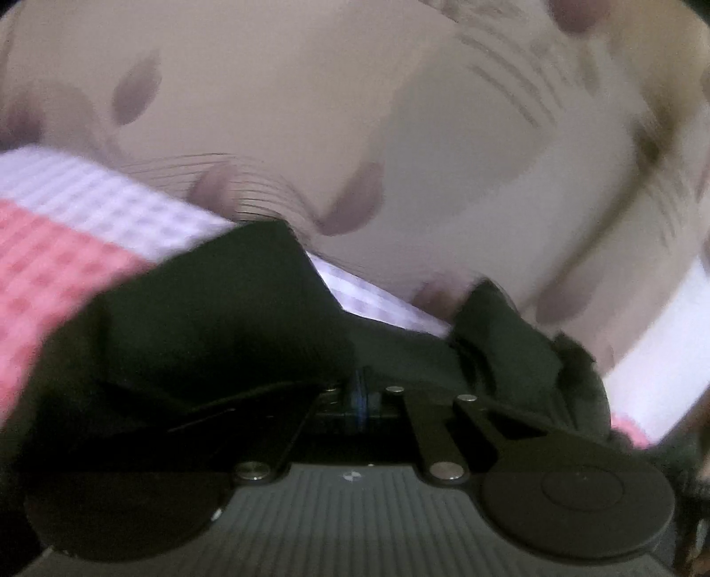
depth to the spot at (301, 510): 1.9 in
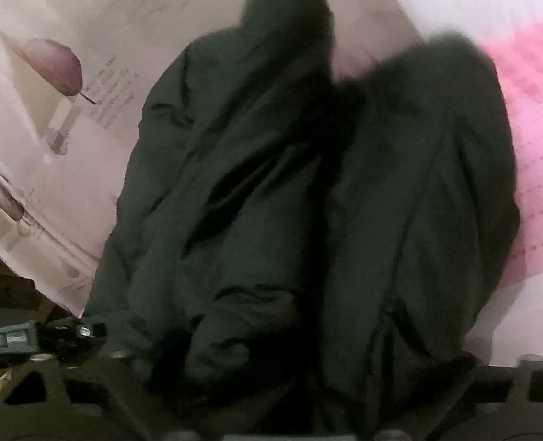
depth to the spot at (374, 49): 12.6 in
